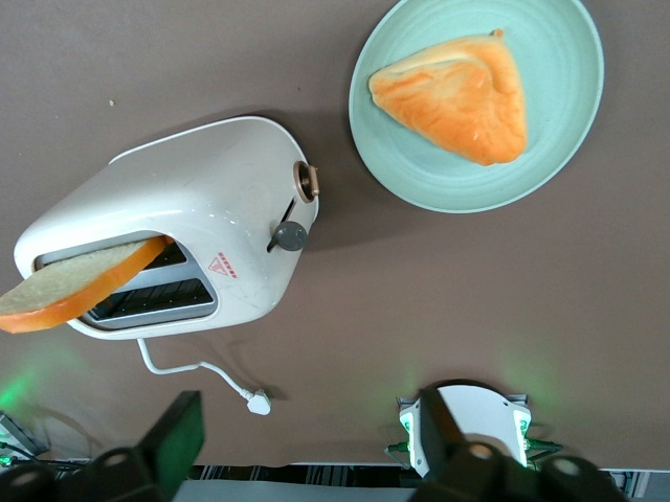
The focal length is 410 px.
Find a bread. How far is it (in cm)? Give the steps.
Pixel: (456, 91)
Edges: (400, 122), (522, 90)
Span in the image = √((522 - 400)² + (122 - 90)²) = 126 px
True span ≈ 9.8 cm
Depth = focal length · true span / span in the image = 410 · 9.8 / 126 = 31.9 cm
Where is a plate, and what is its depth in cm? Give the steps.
Pixel: (552, 39)
Edges: (349, 106), (597, 106)
Span in the image = 597 - 349 = 248 px
True span ≈ 20.1 cm
Depth = focal length · true span / span in the image = 410 · 20.1 / 248 = 33.2 cm
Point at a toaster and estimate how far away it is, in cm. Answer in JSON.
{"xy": [226, 187], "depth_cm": 28.0}
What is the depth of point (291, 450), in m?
0.773
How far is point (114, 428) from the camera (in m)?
0.829
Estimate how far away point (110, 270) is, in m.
0.269
